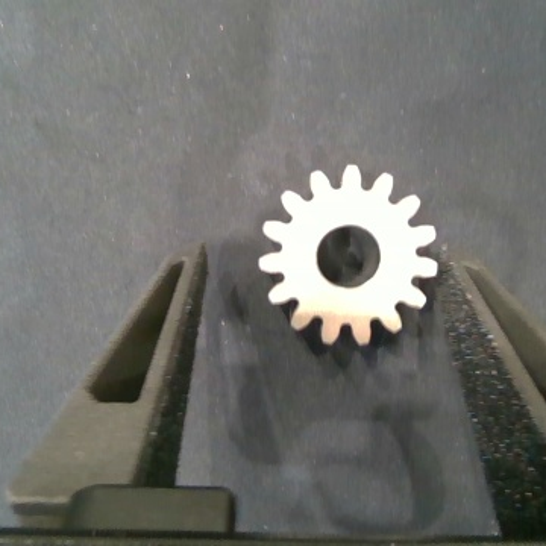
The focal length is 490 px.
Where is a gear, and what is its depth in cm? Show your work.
Position in the image: (348, 207)
Edge pixels: (346, 323), (353, 165)
Span in the image = sqrt((353 - 346)^2 + (323 - 165)^2) = 158 px
True span ≈ 3.7 cm
Depth = focal length * true span / span in the image = 490 * 3.7 / 158 = 11.5 cm
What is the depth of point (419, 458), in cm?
14.8
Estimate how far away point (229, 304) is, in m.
0.14
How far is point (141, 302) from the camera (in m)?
0.10
